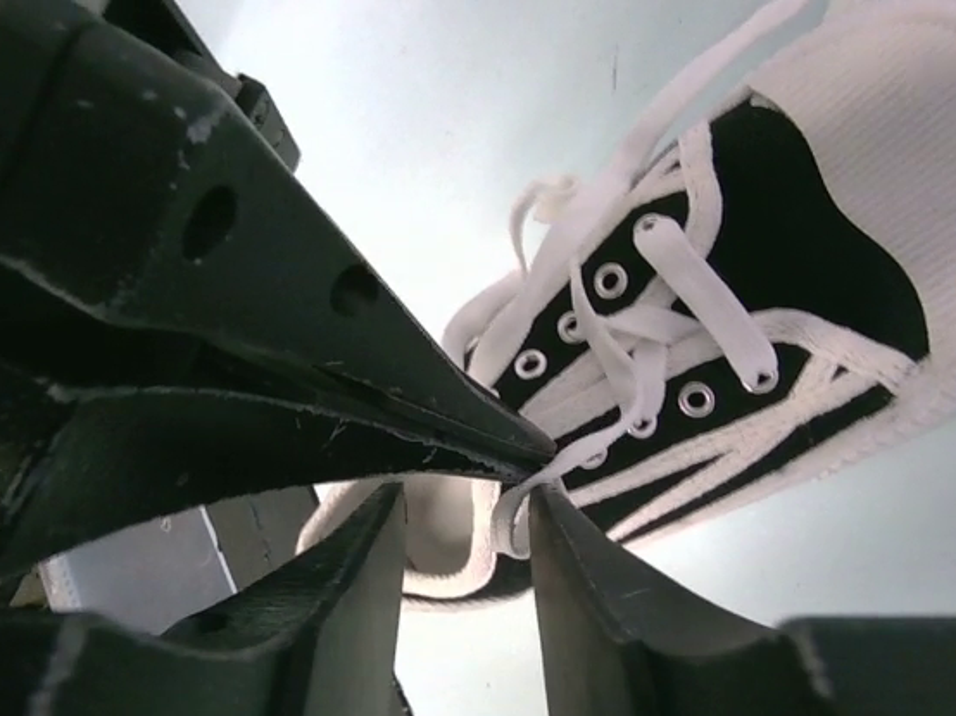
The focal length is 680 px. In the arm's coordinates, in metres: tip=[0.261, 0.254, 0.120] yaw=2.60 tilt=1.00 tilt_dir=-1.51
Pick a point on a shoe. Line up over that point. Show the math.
Shoe: pixel (772, 294)
Where the gripper would land: (675, 439)
Offset right in the picture ≈ 0.045 m
Offset up in the picture ≈ 0.043 m
Picture right, in the arm's axes = (cos(yaw), sin(yaw)) = (cos(2.60), sin(2.60)) = (-0.857, 0.516)
Picture up, in the arm's axes = (-sin(yaw), cos(yaw)) = (-0.516, -0.857)
Move = offset right × picture right + offset up × picture up = 0.045 × (-0.857, 0.516) + 0.043 × (-0.516, -0.857) = (-0.061, -0.014) m
Target = tip + move = (0.261, 0.254) + (-0.061, -0.014) = (0.200, 0.240) m
Length of the move = √((-0.061)² + (-0.014)²) = 0.063 m
Lined up before moving (within 0.02 m)? 0.063 ≥ 0.02, so no
